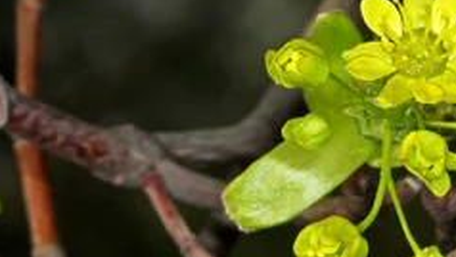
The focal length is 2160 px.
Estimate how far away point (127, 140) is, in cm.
20.3
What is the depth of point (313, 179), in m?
0.165
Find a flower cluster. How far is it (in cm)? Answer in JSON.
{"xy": [401, 106], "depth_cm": 16.3}
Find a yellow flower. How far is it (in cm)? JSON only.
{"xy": [420, 46], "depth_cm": 16.2}
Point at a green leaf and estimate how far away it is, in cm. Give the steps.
Position in the image: (297, 163)
Edges: (261, 229), (361, 39)
Apparent size = √((361 - 261)² + (229 - 39)²) = 215 px
Physical size ≈ 1.6 cm
Distance = focal length · physical size / apparent size = 2160 · 1.6 / 215 = 16.1 cm
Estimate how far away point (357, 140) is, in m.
0.166
